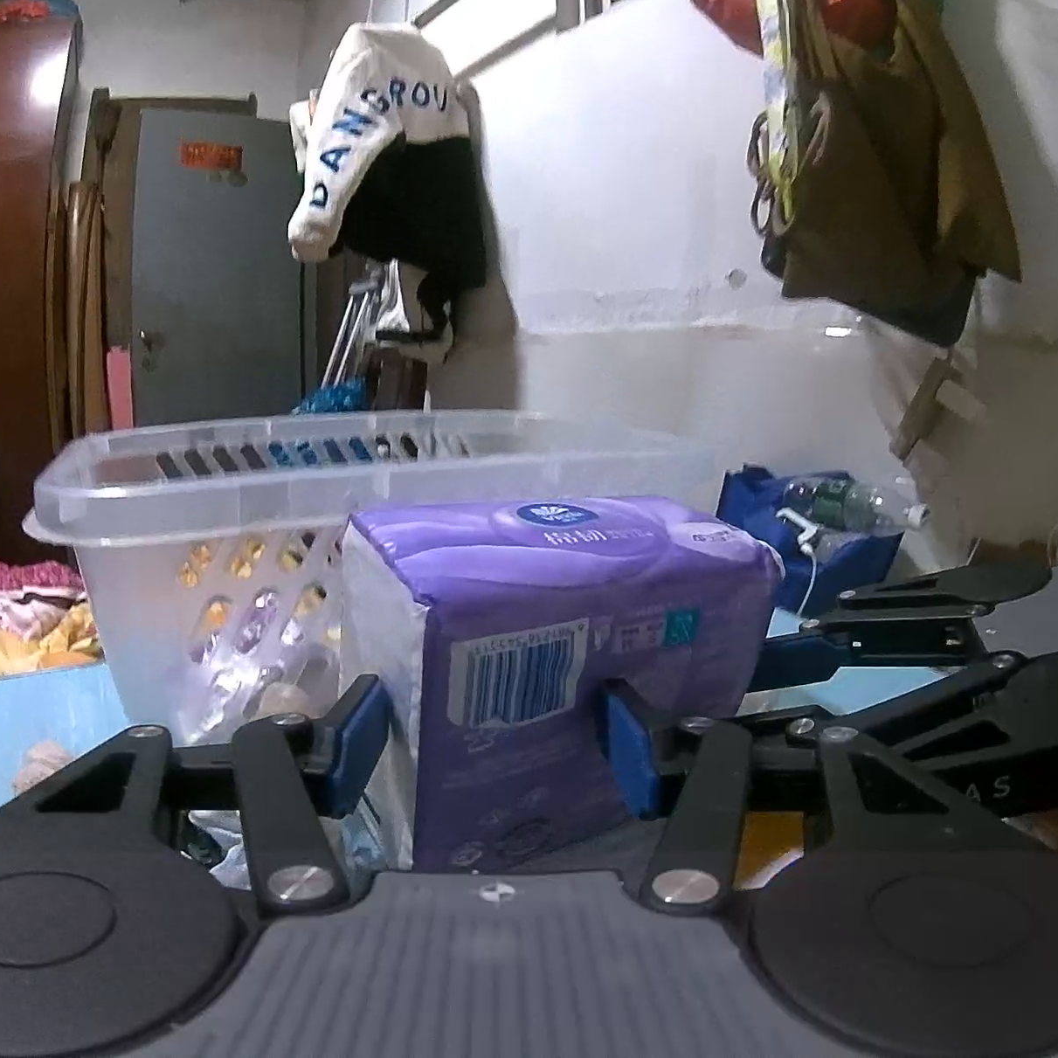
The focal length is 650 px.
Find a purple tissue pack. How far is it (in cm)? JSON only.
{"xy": [493, 618], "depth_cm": 13.3}
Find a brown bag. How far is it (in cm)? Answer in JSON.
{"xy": [901, 216], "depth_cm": 49.5}
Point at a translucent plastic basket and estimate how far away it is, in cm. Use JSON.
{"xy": [202, 535], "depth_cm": 18.1}
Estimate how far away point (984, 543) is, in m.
0.63
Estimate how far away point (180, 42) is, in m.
2.07
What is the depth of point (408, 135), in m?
1.27
